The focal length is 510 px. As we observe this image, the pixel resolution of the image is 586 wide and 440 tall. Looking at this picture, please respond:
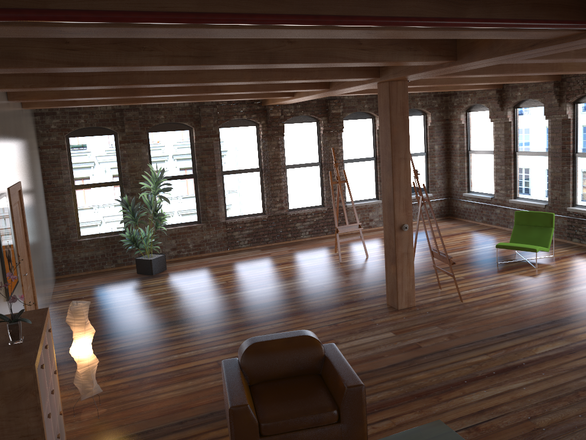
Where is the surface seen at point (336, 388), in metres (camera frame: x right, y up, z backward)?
(0.35, -1.54, -4.06)

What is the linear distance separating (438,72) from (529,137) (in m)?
5.96

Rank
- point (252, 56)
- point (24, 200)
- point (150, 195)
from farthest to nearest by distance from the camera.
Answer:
point (150, 195) → point (24, 200) → point (252, 56)

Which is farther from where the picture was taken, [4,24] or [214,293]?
[214,293]

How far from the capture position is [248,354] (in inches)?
171

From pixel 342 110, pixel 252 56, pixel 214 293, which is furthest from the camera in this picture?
pixel 342 110

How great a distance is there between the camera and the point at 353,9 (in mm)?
3045

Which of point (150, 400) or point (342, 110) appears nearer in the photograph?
point (150, 400)

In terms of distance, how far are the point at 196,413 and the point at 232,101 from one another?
7.20m

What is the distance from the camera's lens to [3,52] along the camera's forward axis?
365 cm

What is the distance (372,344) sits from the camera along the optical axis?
593cm

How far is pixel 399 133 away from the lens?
6679 mm

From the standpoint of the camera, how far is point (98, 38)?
3877 mm

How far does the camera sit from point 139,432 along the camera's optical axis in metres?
4.47

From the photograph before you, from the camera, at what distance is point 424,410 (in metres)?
4.51

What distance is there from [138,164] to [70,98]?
12.1 ft

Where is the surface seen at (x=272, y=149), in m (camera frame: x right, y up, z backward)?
(-0.45, 1.04, -11.15)

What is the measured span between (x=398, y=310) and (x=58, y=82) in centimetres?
502

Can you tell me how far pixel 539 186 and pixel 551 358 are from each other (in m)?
6.14

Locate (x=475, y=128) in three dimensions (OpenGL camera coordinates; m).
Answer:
(4.38, 1.63, -12.20)

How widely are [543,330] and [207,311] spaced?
4439 mm

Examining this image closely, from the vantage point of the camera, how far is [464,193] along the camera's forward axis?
12.5m

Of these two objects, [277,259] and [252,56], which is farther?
[277,259]
